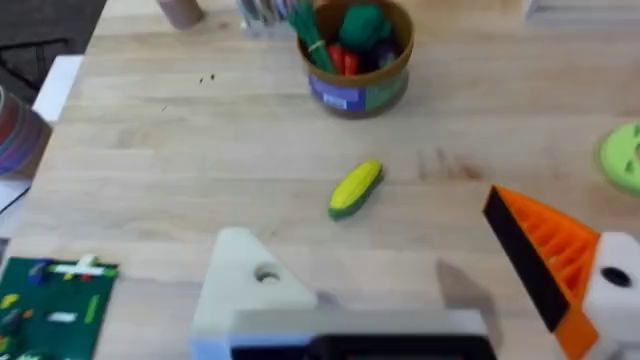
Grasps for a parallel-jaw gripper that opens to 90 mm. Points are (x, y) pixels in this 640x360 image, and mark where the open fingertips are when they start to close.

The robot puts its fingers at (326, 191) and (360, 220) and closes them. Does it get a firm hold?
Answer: Yes

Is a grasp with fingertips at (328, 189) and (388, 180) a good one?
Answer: Yes

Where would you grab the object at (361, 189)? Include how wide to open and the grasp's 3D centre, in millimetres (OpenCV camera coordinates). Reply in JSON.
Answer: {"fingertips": [[338, 179], [372, 205]], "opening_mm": 55, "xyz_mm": [47, 10, 446]}

